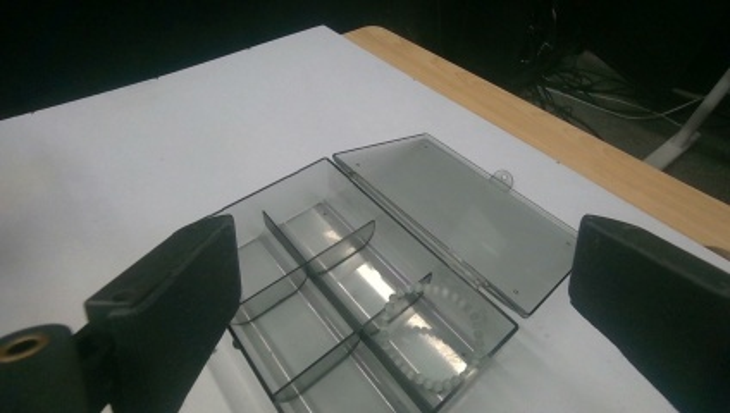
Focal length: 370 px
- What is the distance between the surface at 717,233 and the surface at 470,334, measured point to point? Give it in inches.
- Around 10.3 in.
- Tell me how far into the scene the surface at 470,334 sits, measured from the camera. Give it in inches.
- Around 9.3 in.
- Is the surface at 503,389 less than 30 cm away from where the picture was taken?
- yes
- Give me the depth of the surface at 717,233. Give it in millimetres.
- 323 mm or so.
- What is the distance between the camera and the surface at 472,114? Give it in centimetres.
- Somewhere near 41.3 cm.
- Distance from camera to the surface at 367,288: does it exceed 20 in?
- no
